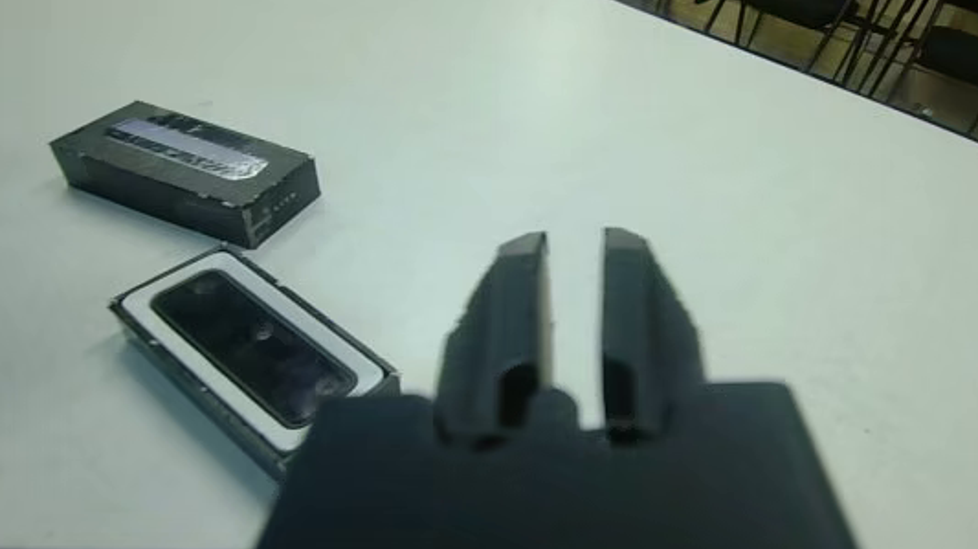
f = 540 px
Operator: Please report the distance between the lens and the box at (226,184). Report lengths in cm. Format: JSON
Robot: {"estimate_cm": 25.9}
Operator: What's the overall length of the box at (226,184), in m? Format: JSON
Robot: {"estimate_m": 0.117}
